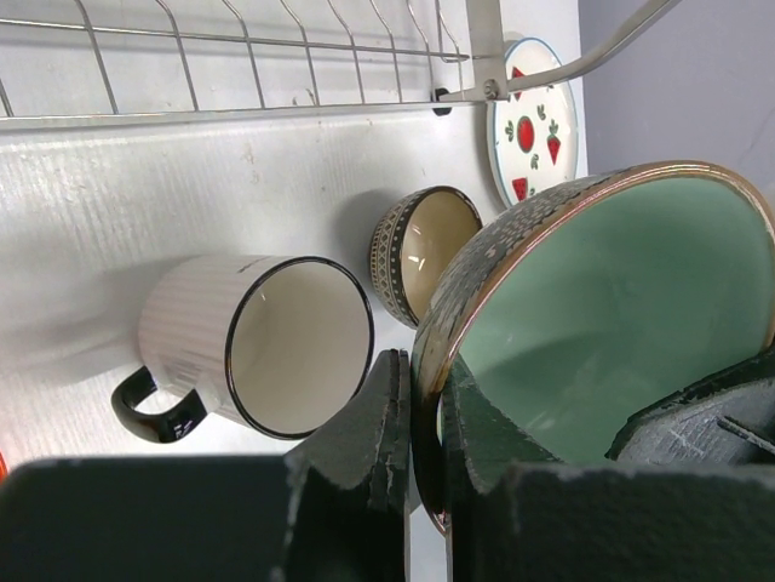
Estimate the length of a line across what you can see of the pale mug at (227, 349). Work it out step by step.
True span ≈ 12.0 cm
Edges: (139, 349), (372, 349)
Apparent span = 372 − 139 = 233 px
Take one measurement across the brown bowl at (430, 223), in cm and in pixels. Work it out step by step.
True span ≈ 10.1 cm
Edges: (380, 301), (454, 188)
Apparent span = √((454 − 380)² + (301 − 188)²) = 135 px
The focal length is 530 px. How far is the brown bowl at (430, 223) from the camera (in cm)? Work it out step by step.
Distance = focal length × true span / apparent span = 530 × 10.1 / 135 = 39.7 cm
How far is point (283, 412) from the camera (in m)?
0.28
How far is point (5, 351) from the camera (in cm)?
23.0
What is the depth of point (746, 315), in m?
0.17
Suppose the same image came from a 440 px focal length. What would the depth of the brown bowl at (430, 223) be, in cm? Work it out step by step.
Distance = focal length × true span / apparent span = 440 × 10.1 / 135 = 32.9 cm
